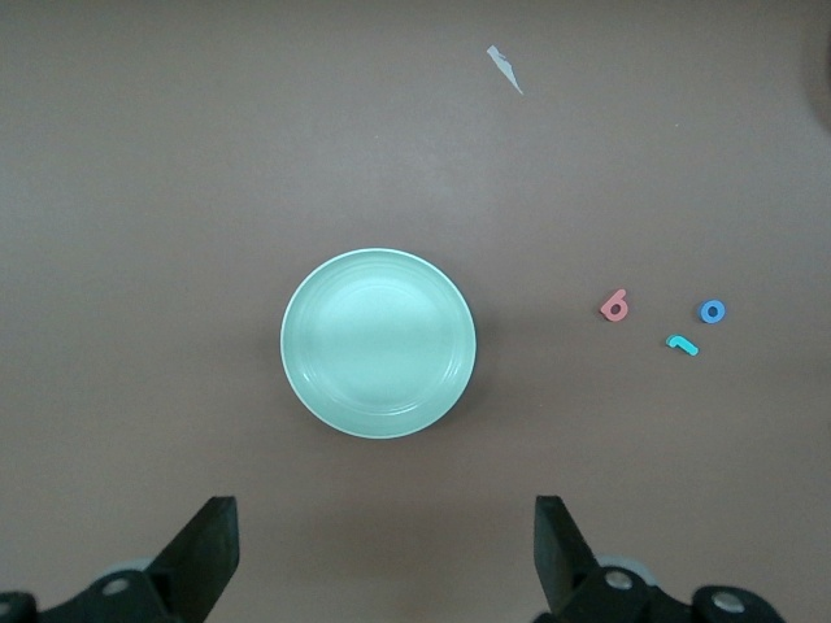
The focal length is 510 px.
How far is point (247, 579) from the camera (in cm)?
57.9
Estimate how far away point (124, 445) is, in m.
0.56
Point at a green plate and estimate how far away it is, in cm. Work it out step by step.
Position in the image: (379, 334)
Edges: (281, 343), (474, 343)
Apparent size = 474 - 281 = 193 px
Actual size ≈ 19.7 cm
Depth = focal length · actual size / apparent size = 510 · 19.7 / 193 = 52.1 cm
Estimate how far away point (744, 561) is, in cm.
57.7
